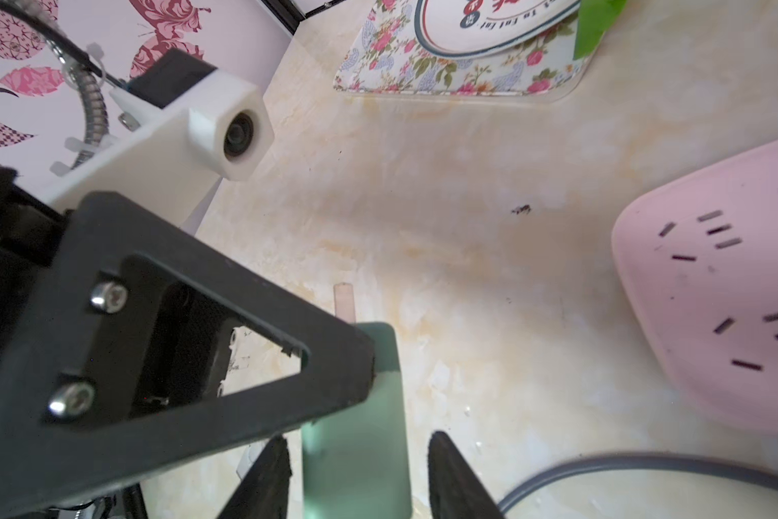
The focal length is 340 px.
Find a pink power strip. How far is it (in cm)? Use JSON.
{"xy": [738, 244], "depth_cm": 13.3}
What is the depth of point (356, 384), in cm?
8.2
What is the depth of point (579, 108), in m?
0.227
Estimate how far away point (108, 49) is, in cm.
53.7
